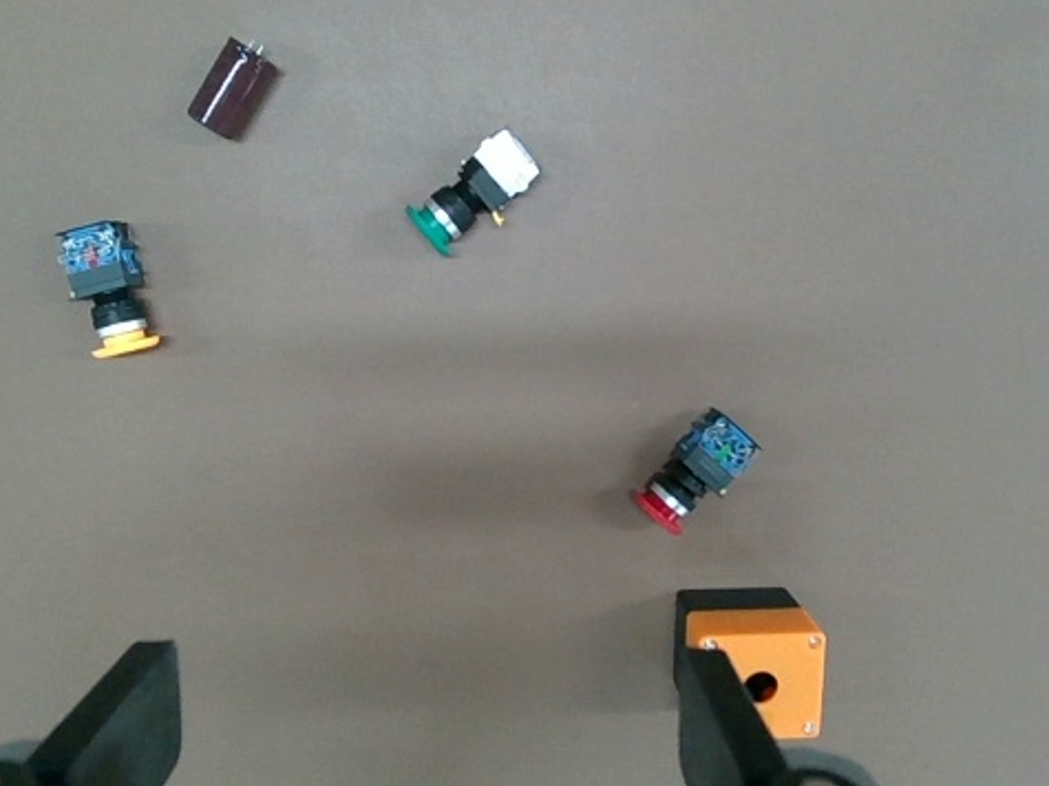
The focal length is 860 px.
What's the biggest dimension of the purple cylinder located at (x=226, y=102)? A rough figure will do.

The object referred to as the purple cylinder located at (x=226, y=102) is roughly 0.05 m long.

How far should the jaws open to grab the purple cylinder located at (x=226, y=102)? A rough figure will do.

The physical width of the purple cylinder located at (x=226, y=102) comes out to 0.03 m.

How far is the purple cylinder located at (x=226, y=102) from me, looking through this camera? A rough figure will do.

In camera coordinates, the purple cylinder located at (x=226, y=102) has a depth of 0.49 m.

